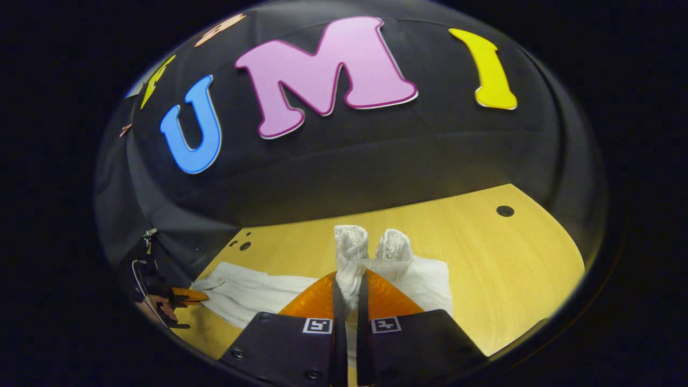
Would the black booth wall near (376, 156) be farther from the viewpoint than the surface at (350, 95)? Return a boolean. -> True
